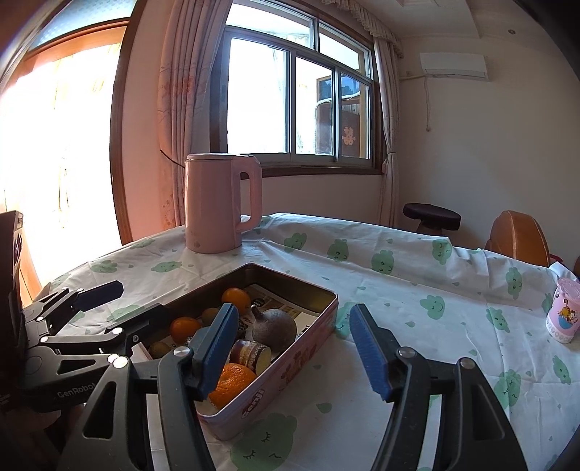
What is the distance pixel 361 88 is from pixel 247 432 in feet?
8.586

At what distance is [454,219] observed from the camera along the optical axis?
157.6 centimetres

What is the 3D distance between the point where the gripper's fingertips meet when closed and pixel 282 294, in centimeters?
18.7

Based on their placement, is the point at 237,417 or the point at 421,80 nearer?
the point at 237,417

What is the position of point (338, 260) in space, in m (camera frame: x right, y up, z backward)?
(0.087, -0.021, -0.423)

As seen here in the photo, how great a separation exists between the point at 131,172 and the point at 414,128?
2631mm

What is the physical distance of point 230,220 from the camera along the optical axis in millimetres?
468

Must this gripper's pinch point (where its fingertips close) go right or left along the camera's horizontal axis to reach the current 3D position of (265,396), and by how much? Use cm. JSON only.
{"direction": "left", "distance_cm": 2.4}

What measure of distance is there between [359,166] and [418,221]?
82.8cm

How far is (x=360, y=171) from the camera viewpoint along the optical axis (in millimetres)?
1931

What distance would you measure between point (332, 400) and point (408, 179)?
2591mm

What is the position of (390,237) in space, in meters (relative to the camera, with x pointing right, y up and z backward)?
(0.194, 0.023, -0.412)

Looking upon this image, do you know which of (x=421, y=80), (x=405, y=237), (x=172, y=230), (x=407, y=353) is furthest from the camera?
(x=421, y=80)

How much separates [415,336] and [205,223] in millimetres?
436

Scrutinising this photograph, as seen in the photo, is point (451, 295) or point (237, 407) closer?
point (237, 407)

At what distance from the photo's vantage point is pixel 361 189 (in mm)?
2019

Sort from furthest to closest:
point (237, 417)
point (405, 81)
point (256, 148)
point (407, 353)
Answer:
point (405, 81) > point (256, 148) > point (237, 417) > point (407, 353)

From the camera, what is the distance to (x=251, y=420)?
0.145 meters

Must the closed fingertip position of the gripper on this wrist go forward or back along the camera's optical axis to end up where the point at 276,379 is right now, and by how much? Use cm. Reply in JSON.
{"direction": "forward", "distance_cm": 3.5}

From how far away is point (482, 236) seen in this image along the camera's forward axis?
1.702m

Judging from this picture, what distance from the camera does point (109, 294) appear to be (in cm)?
15.6

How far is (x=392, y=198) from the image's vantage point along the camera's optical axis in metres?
2.170

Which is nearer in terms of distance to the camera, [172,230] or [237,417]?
[237,417]

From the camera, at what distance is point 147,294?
1.019 ft

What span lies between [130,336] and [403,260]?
0.412 m

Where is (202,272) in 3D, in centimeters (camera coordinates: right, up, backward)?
(-16.6, -4.2, -38.7)

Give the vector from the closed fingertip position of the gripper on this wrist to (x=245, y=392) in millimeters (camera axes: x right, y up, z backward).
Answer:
(-35, -67, -5)
